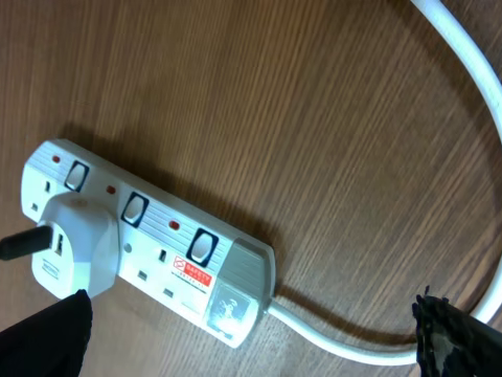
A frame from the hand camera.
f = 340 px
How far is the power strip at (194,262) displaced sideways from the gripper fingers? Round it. left by 4 cm
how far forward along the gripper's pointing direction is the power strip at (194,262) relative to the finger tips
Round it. 10 cm
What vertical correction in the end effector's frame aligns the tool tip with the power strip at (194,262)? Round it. down by 6 cm
